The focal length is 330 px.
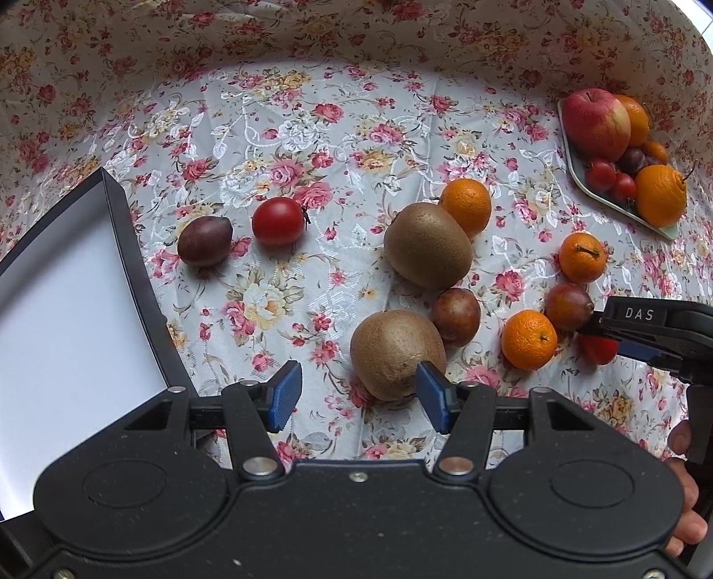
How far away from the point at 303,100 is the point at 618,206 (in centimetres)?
32.8

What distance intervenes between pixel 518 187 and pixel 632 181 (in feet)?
0.458

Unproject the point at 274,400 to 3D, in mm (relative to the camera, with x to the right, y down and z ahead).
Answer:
(-27, 35, 100)

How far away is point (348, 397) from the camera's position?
0.204 m

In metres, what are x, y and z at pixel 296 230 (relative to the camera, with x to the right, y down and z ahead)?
(-0.042, -0.039, 0.214)

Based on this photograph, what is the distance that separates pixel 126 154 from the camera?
0.244 metres

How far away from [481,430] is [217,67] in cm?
39.2

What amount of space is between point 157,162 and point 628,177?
45.3 centimetres

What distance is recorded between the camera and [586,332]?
0.657ft

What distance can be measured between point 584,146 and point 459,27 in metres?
0.171

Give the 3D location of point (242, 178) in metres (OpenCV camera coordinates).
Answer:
(-0.092, -0.088, 0.240)

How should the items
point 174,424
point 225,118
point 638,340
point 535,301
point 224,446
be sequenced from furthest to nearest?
point 225,118
point 535,301
point 224,446
point 638,340
point 174,424

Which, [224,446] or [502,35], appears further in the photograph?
[502,35]

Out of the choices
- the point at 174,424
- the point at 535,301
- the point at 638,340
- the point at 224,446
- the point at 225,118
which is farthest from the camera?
the point at 225,118

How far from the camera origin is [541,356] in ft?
0.623

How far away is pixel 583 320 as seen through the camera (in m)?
0.201

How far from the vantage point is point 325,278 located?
0.734ft

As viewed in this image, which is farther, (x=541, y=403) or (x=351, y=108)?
(x=351, y=108)

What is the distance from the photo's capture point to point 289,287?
220 millimetres

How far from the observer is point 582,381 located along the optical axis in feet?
0.702

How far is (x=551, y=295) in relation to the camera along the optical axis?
222 mm

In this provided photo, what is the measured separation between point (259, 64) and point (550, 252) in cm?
33.6

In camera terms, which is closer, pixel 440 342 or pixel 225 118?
pixel 440 342
